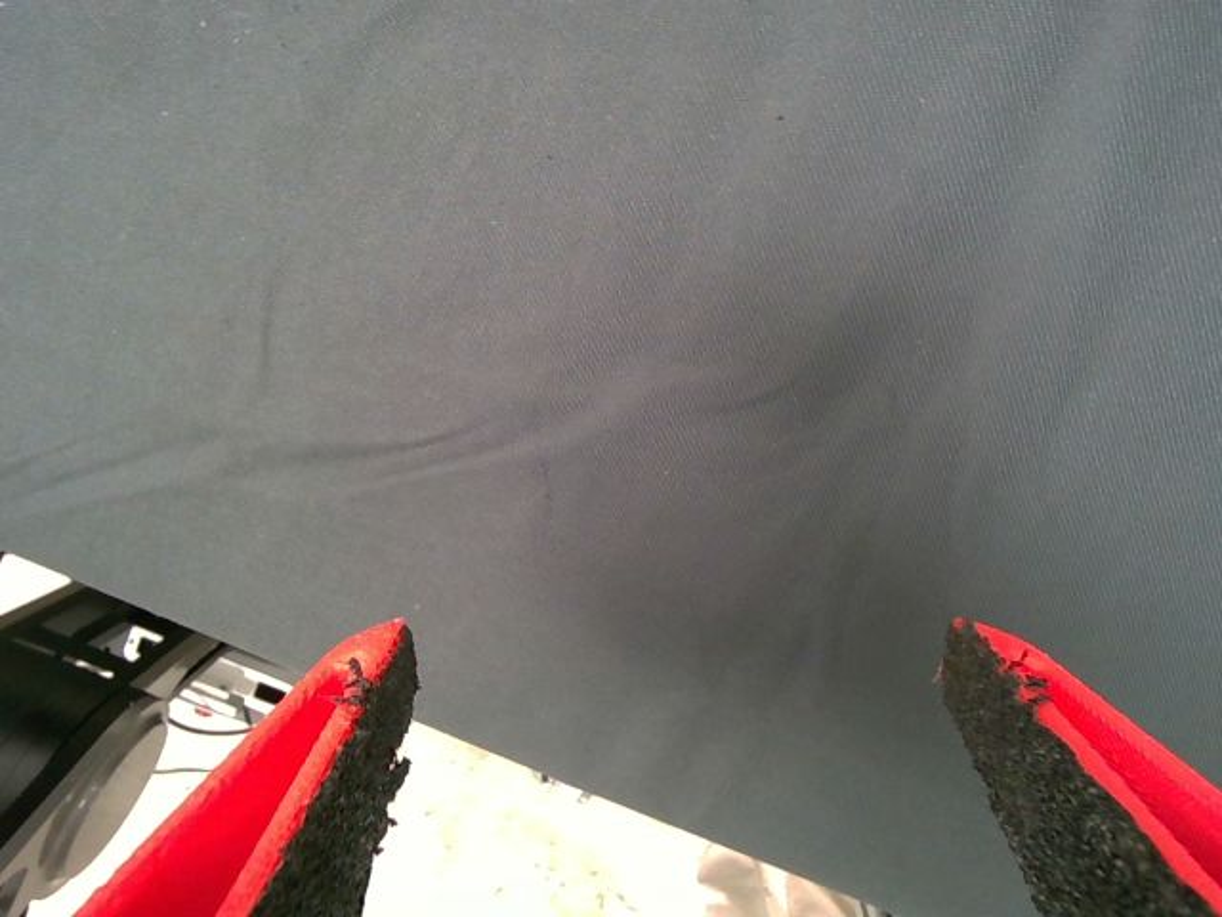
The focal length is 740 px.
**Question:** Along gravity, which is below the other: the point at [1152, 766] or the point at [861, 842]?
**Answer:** the point at [861, 842]

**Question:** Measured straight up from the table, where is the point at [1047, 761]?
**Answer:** roughly 107 millimeters

